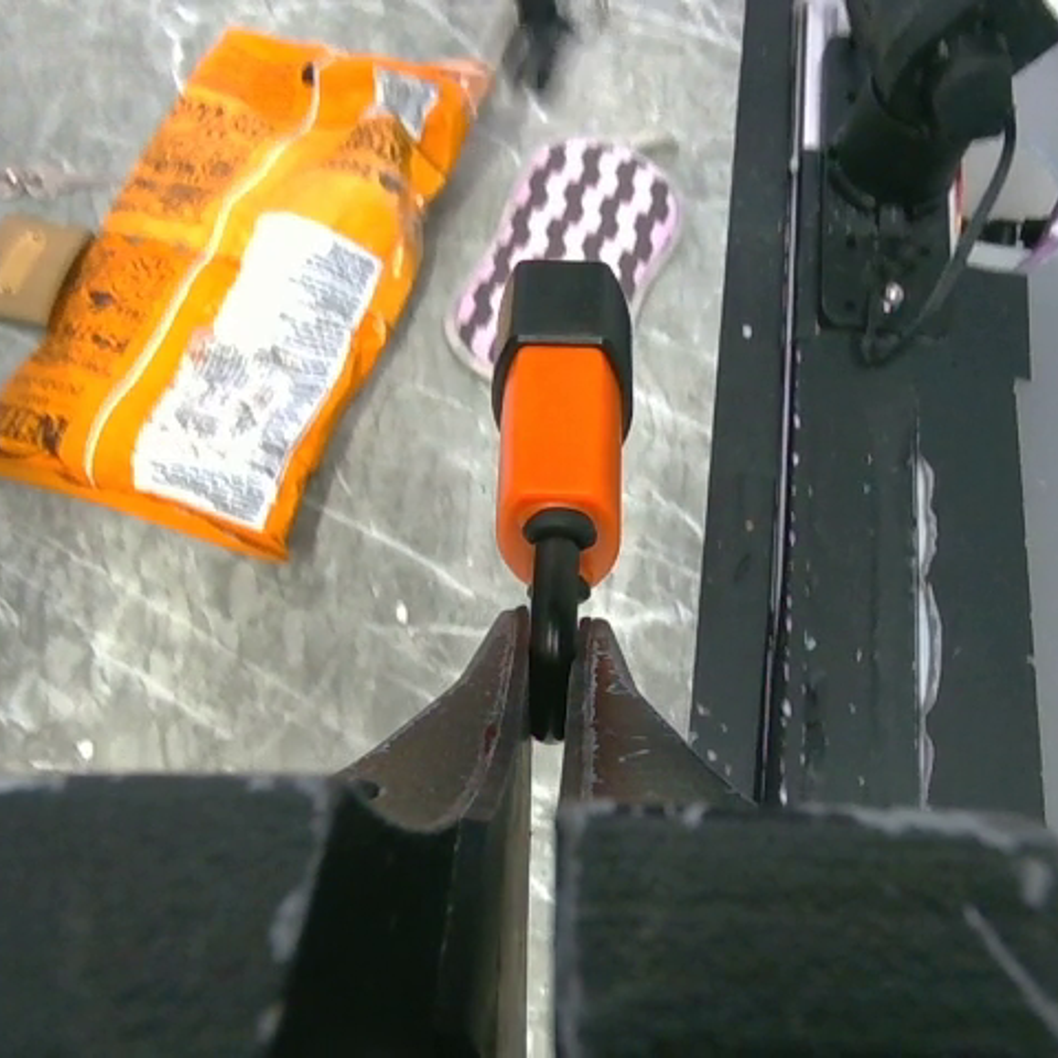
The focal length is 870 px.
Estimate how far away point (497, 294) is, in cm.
42.5
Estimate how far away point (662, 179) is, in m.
0.455
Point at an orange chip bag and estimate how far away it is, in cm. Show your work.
Pixel: (232, 307)
Edges: (110, 214), (383, 344)
Span in pixels = √((383 − 110)² + (344 − 214)²) = 302 px
Real span ≈ 15.1 cm
Depth = focal length × real span ÷ span in pixels = 870 × 15.1 ÷ 302 = 43.5 cm
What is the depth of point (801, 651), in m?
0.394
